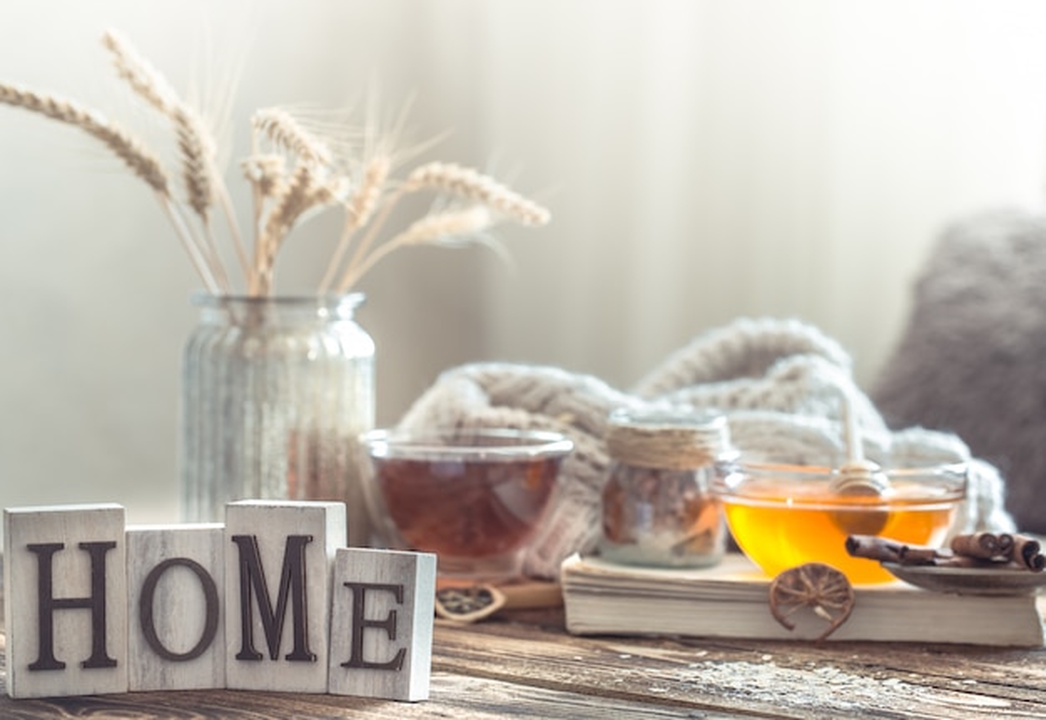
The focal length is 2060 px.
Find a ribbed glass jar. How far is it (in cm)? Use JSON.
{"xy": [276, 405], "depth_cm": 106.5}
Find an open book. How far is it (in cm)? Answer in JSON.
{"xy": [751, 610], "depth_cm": 97.1}
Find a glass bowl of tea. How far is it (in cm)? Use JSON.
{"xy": [834, 512], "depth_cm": 96.9}
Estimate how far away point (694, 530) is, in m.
1.018
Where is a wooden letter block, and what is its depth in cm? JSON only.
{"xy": [279, 593], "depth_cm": 86.6}
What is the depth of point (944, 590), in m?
0.951
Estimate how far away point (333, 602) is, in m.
0.869
